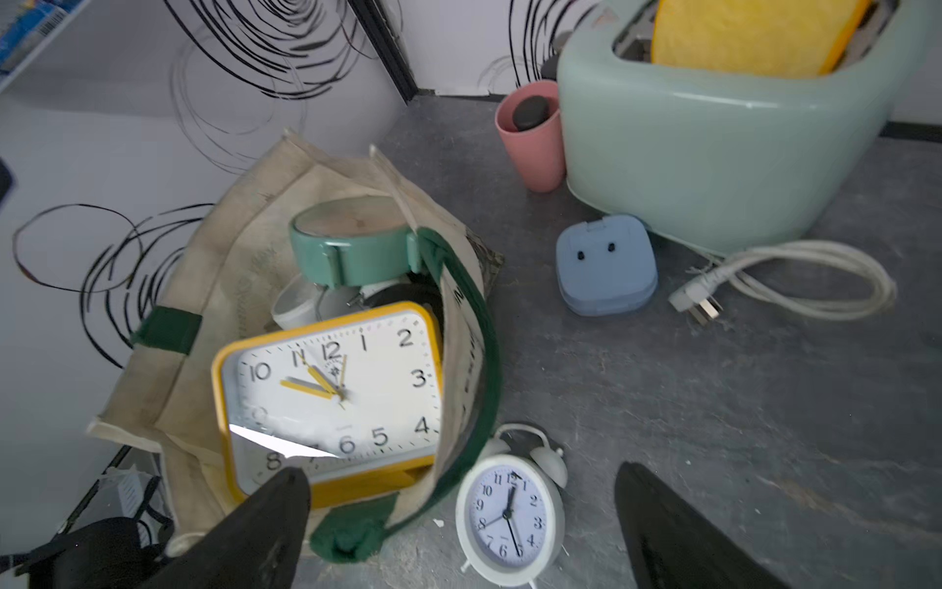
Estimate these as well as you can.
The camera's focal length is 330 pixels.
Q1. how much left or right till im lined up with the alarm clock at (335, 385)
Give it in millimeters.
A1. That's 86mm to the left.

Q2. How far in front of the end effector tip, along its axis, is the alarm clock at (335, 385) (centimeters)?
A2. That'd be 10.9cm.

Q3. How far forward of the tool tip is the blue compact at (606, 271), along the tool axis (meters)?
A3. 0.237m in the pointing direction.

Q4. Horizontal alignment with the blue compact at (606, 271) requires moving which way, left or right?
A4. That's right.

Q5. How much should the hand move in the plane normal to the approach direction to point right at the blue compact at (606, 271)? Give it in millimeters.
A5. Shift 140mm to the right and 38mm down.

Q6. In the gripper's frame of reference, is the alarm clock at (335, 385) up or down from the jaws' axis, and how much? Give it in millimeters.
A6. The gripper should go 62mm down.

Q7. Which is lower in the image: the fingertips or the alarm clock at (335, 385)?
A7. In the image, the fingertips appear lower than the alarm clock at (335, 385).

